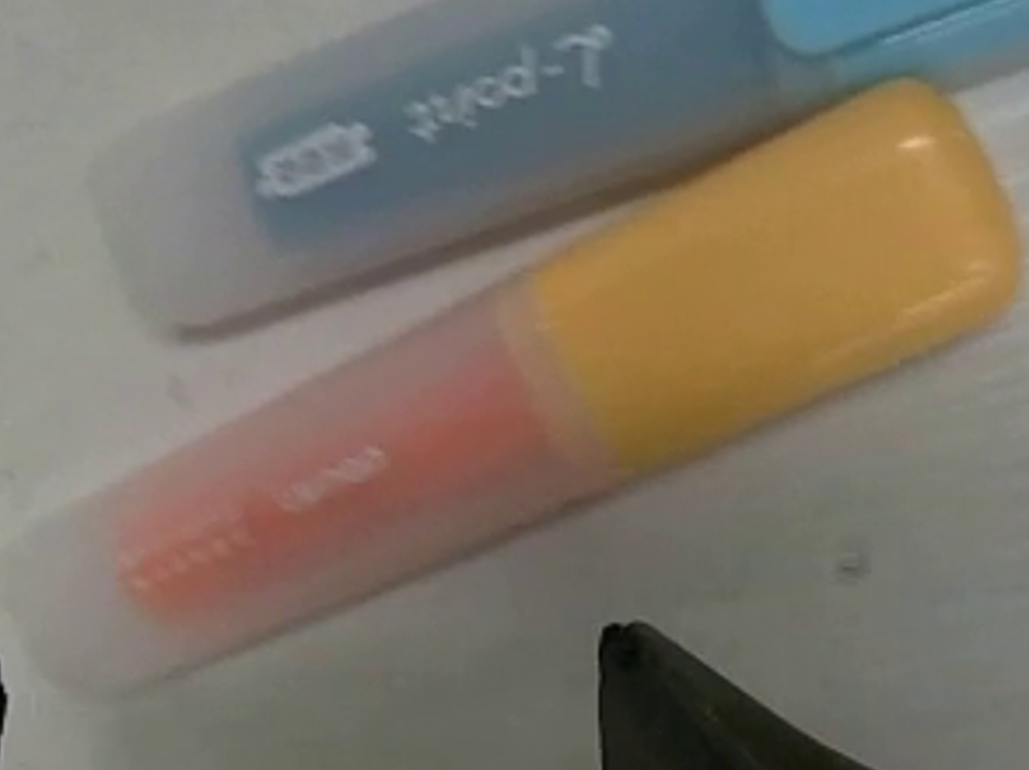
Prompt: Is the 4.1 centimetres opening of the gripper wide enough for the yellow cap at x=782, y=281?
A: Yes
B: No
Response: A

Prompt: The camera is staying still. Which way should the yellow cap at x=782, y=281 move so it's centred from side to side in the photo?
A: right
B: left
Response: B

